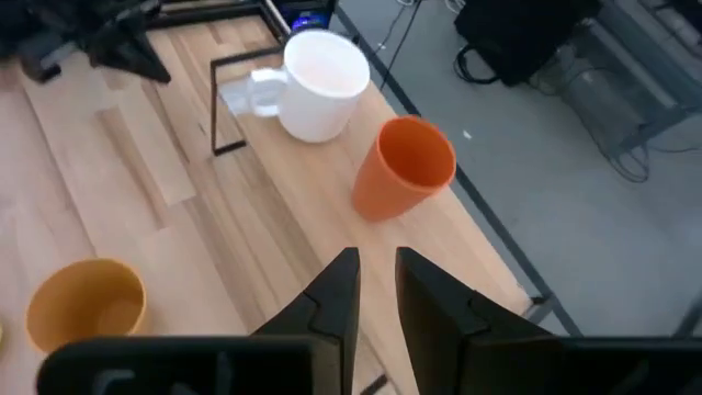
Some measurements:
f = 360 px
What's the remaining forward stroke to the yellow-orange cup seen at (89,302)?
20.0 cm

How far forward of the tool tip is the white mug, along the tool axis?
24.8 cm

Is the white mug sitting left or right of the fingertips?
left

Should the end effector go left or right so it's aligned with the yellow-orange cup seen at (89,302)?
left

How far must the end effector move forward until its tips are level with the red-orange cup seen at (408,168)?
26.0 cm

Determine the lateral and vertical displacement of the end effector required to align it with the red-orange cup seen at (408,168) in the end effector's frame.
right: 5.2 cm, down: 4.3 cm

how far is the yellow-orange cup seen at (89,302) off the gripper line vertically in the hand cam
down: 16.6 cm

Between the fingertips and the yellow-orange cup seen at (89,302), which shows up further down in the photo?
the yellow-orange cup seen at (89,302)

